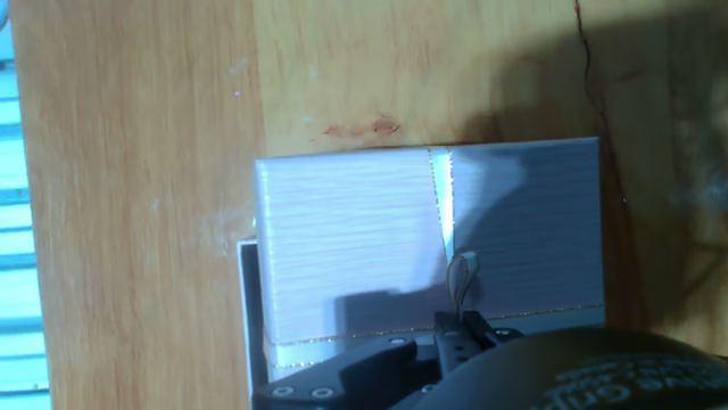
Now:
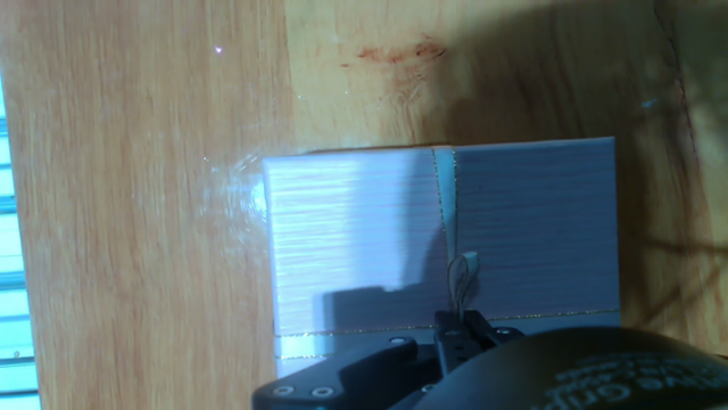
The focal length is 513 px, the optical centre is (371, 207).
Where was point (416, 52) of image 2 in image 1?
[374, 129]
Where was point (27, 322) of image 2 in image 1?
[42, 360]
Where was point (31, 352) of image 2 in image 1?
[46, 385]
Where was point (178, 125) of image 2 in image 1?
[170, 193]
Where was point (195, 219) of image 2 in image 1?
[184, 272]
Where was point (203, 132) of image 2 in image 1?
[191, 198]
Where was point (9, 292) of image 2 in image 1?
[29, 333]
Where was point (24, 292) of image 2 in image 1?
[40, 334]
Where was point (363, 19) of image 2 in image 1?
[328, 101]
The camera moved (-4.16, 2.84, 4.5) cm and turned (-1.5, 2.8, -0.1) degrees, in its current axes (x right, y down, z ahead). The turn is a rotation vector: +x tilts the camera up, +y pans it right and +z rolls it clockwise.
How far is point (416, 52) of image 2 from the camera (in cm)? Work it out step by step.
In image 1: (374, 129)
Lens distortion: small
Without the rotation = (374, 129) rotated by (1.5, -2.8, 0.1) degrees = (349, 115)
Shift in x = 349 - 416 = -67 px
Pixels from centre = 349 - 371 = -22 px
Depth = (focal length · move right - pixels from centre · move ahead) / shift = (513 · (-4.16) - (-22) · 4.5) / (-67) = (-2134.08 - (-99)) / (-67) = -2035.08 / (-67) = 30.4 cm
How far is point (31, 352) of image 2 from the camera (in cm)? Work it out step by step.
In image 1: (46, 385)
Lens distortion: small
Without the rotation = (46, 385) rotated by (1.5, -2.8, 0.1) degrees = (13, 375)
Shift in y = 375 - 352 = 23 px
Pixels from centre = 375 - 207 = 168 px
Depth = (focal length · move down - pixels from centre · move ahead) / shift = (513 · 2.84 - 168 · 4.5) / 23 = (1456.92 - 756) / 23 = 700.92 / 23 = 30.5 cm
